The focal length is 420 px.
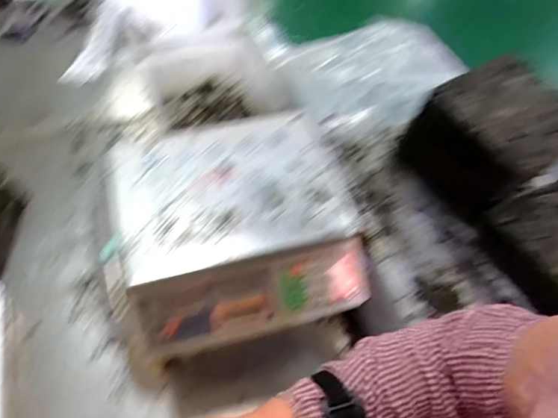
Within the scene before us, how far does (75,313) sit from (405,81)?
885mm

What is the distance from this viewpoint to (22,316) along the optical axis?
72.5 centimetres

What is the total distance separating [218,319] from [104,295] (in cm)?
28.6

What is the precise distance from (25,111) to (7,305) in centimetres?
58.6

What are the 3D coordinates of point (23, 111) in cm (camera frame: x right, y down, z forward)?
(-66.9, -25.5, 105.6)

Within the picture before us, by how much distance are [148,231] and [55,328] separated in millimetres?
331

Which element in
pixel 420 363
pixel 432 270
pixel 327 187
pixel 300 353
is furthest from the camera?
pixel 300 353

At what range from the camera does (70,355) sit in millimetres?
722

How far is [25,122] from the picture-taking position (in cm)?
104.7

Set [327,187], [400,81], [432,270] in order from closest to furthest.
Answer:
1. [327,187]
2. [432,270]
3. [400,81]

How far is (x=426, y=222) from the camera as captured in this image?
0.717 metres

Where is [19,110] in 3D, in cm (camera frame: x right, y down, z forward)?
(-67.8, -25.7, 105.5)

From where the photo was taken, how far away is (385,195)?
742 mm

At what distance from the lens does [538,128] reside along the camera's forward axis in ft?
2.120

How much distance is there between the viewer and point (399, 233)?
27.68 inches

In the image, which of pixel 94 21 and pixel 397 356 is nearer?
pixel 397 356

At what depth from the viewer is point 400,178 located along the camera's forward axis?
751 millimetres

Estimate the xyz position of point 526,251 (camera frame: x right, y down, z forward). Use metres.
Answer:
(0.347, 0.060, 0.631)

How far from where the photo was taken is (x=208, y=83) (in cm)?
100.7

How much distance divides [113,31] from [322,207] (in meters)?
0.826

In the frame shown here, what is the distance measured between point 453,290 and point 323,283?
215 mm

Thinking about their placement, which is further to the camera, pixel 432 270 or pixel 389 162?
pixel 389 162

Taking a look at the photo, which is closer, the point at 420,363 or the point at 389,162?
the point at 420,363
